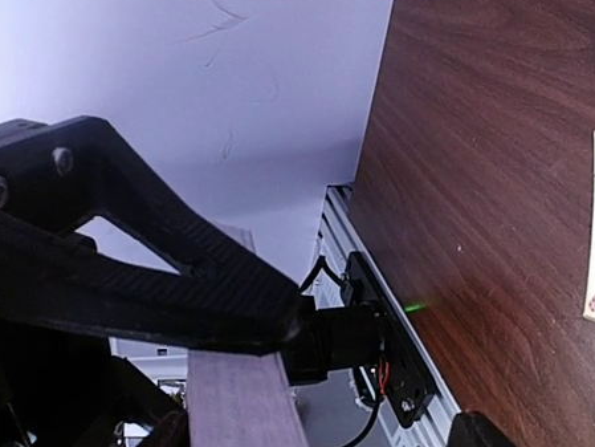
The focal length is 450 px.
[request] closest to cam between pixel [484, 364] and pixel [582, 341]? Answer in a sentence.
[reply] Pixel [582, 341] is the nearer one.
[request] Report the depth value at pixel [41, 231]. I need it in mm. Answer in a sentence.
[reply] It's about 72mm away.
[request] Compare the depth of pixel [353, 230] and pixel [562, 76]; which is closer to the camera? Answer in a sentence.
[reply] Pixel [562, 76] is nearer.
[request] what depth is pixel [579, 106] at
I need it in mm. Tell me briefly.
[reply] Around 206mm.
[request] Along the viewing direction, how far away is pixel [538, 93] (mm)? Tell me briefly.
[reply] Estimated at 236mm.
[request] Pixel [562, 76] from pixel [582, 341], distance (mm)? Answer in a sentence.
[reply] It comes to 151mm.
